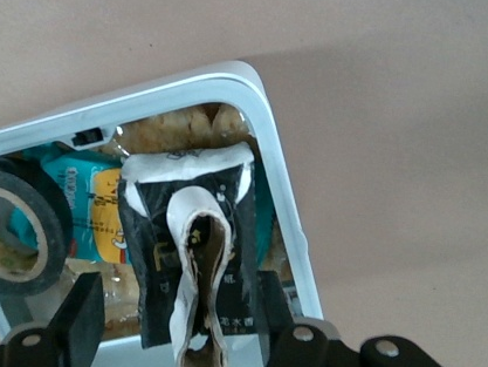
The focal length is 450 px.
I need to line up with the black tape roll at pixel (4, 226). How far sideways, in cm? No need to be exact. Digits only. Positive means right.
-8

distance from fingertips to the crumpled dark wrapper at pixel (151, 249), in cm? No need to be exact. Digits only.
2

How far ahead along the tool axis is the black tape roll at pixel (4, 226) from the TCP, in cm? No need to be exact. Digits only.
3

